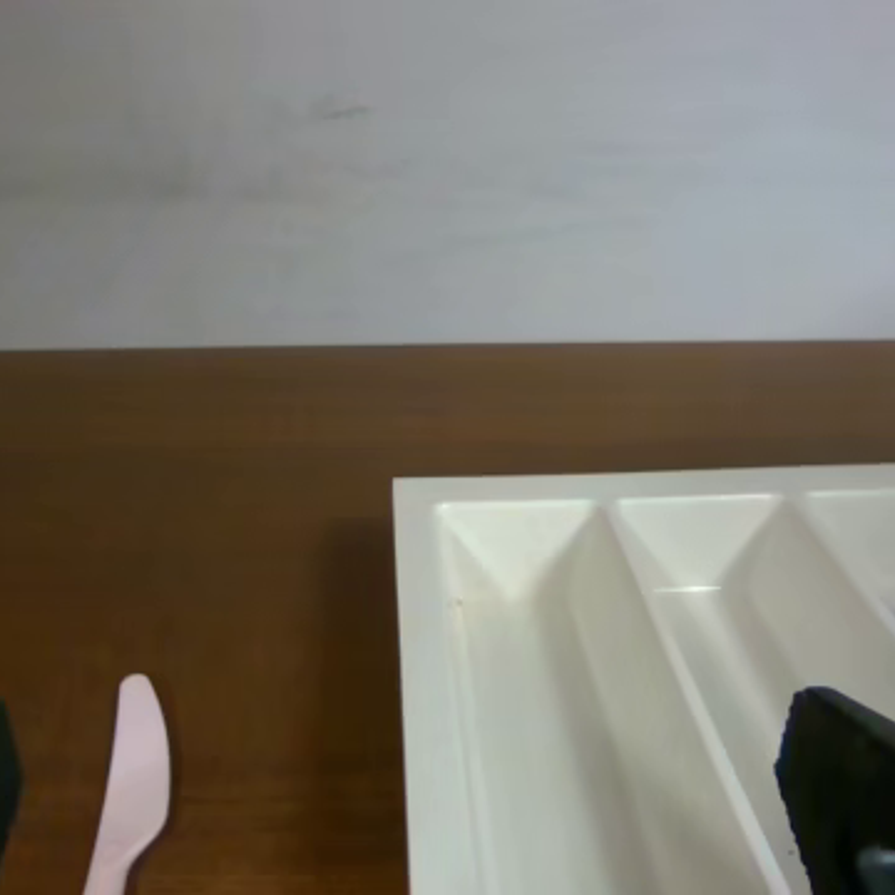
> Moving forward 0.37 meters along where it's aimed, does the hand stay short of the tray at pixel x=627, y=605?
no
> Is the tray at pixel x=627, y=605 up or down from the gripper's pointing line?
down
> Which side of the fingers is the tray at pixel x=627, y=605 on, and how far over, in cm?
right: 8.6 centimeters
